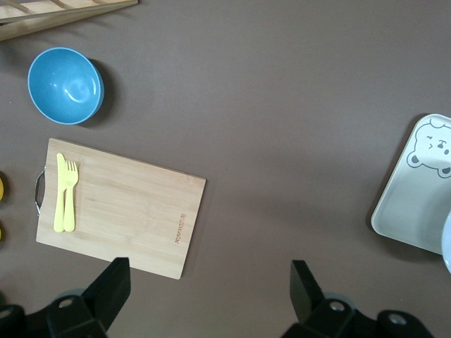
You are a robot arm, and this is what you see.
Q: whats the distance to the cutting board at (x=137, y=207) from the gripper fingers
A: About 44.9 cm
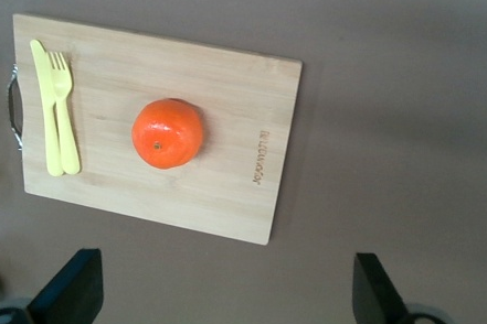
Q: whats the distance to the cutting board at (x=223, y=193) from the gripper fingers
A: About 36.1 cm
